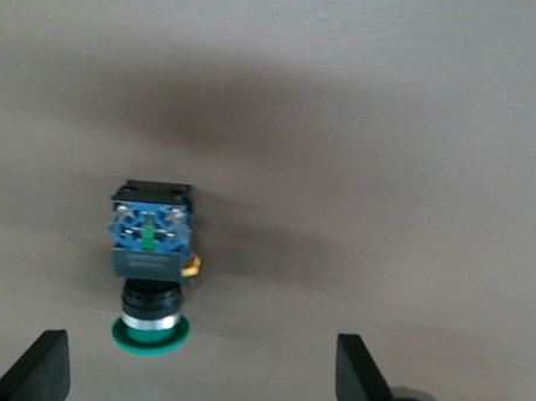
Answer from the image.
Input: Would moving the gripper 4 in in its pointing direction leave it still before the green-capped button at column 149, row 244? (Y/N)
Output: N
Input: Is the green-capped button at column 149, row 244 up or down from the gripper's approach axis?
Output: up
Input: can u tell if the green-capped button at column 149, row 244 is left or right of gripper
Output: left
